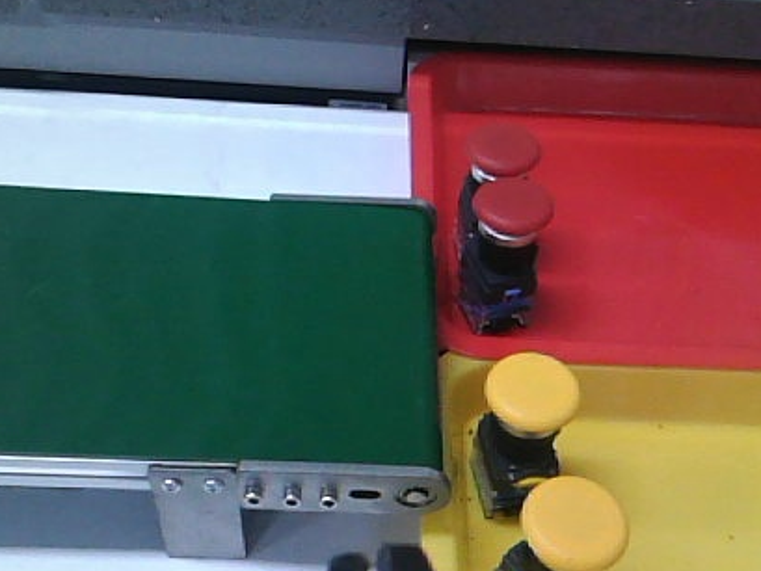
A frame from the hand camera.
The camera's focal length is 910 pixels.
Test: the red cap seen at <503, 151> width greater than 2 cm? Yes
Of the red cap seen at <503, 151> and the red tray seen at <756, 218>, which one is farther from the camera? The red tray
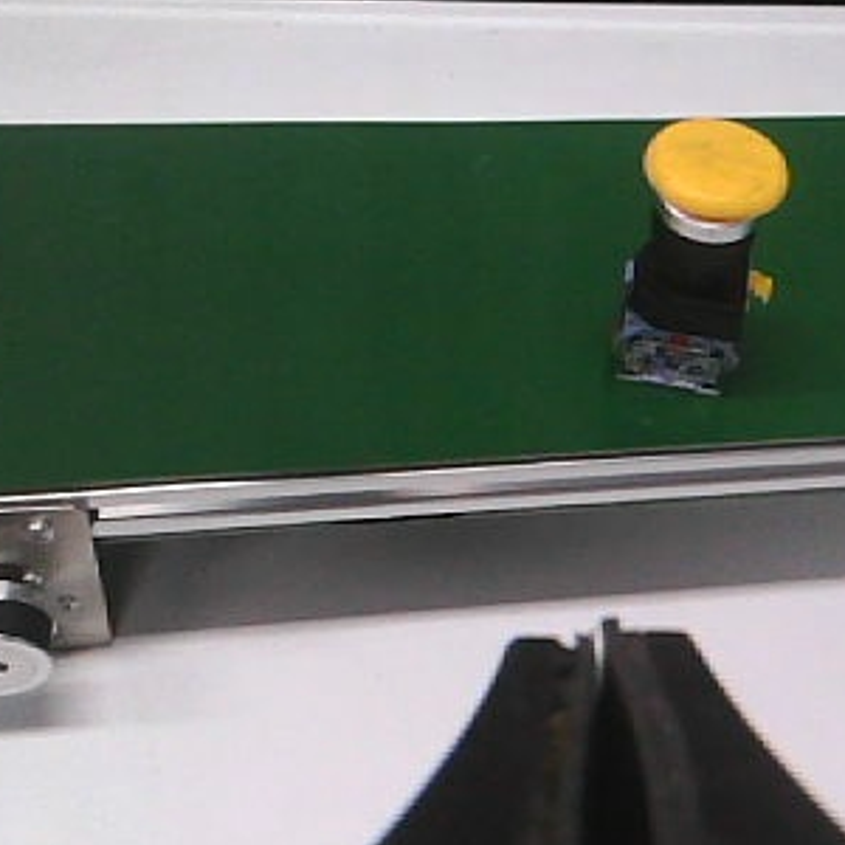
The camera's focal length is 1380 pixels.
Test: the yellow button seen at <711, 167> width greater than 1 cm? Yes
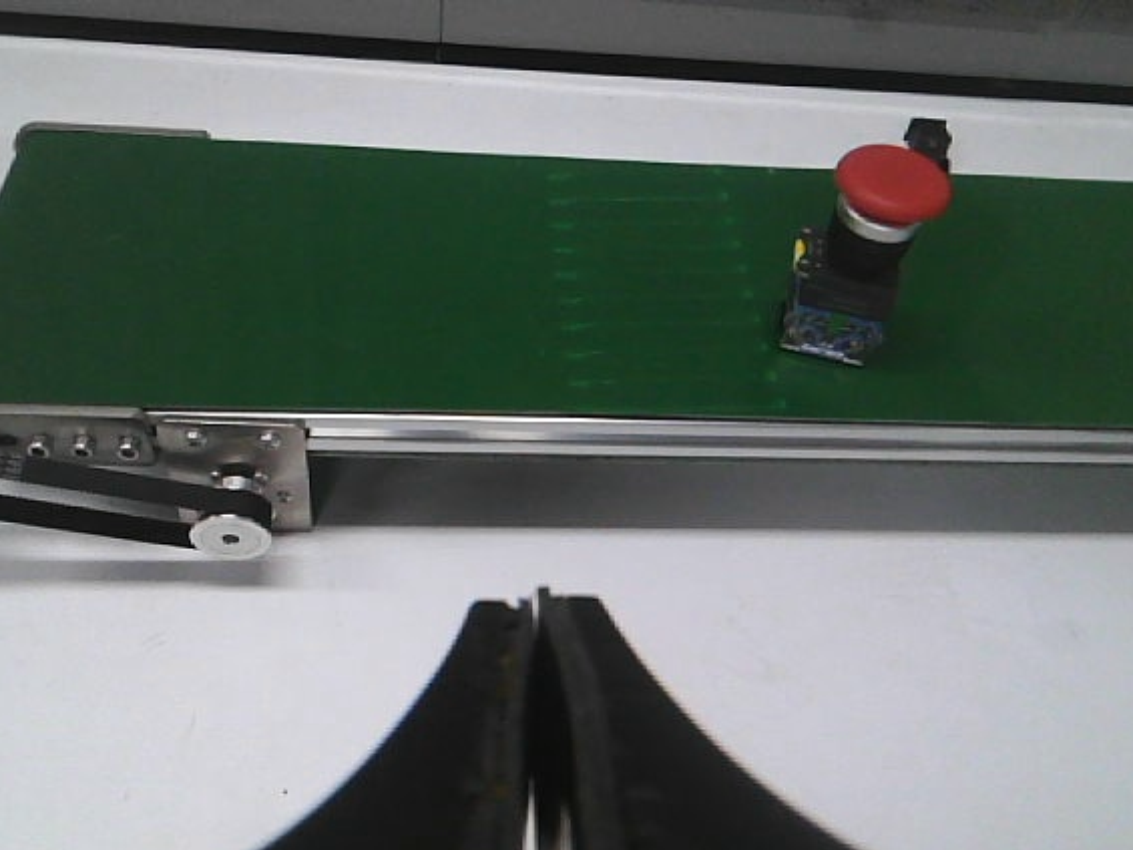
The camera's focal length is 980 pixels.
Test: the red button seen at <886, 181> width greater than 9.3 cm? No
